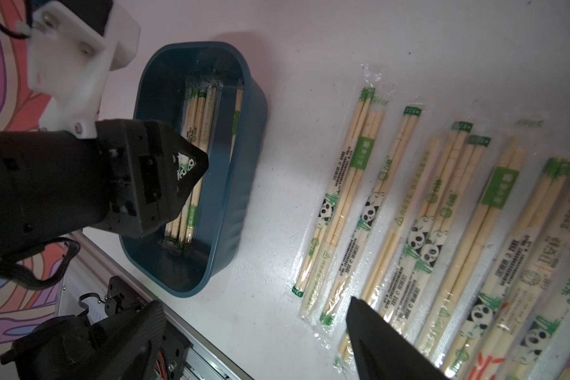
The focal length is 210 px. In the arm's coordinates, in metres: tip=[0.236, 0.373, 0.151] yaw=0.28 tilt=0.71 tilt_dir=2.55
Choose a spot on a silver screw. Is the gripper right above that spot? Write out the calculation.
Silver screw: at (49, 19)
Spot straight below the gripper: (326, 253)
Gap right in the image: about -0.108 m
Gap up in the image: about 0.138 m
Image right, in the arm's axes = (cos(yaw), sin(yaw)) = (cos(0.28), sin(0.28)) = (0.961, 0.276)
Image up, in the arm's axes = (-sin(yaw), cos(yaw)) = (-0.276, 0.961)
Move = gap right * image right + gap up * image up = -0.108 * (0.961, 0.276) + 0.138 * (-0.276, 0.961) = (-0.142, 0.103) m
New position = tip + move = (0.236, 0.373) + (-0.142, 0.103) = (0.094, 0.476) m
Distance to move = sqrt((-0.142)^2 + 0.103^2) = 0.175 m
Lined up (within 0.02 m)? 0.175 >= 0.02, so no
